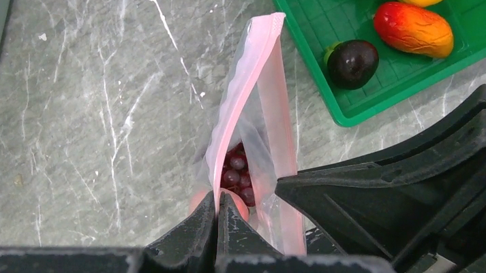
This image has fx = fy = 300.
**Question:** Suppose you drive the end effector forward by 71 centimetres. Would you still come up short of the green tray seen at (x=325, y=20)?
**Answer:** no

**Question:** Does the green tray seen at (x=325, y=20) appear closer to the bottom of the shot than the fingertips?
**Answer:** no

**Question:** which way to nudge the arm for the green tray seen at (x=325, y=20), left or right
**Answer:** right

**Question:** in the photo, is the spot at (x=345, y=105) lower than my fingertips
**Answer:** no

